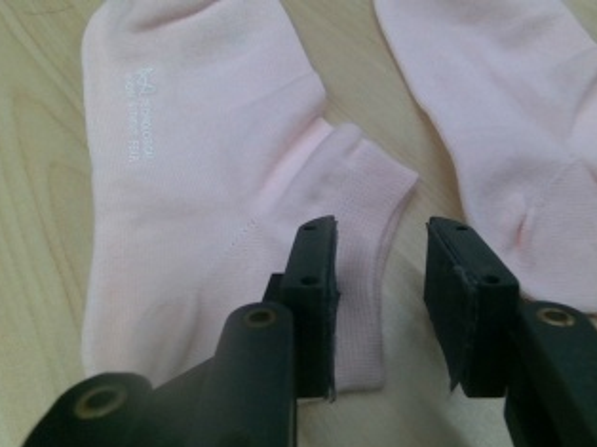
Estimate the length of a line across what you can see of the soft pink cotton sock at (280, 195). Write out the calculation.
Real span ≈ 9.6 cm
Endpoints: (96, 195), (405, 195)
Span in pixels = 405 − 96 = 309 px
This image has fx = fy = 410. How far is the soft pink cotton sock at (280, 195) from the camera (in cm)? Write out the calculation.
Distance = focal length × real span / span in pixels = 410 × 9.6 / 309 = 12.7 cm
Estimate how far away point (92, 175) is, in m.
0.134
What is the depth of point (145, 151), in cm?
13.8
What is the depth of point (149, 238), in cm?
12.0
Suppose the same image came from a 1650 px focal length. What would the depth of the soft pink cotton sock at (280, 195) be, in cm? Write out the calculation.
Distance = focal length × real span / span in pixels = 1650 × 9.6 / 309 = 51.3 cm
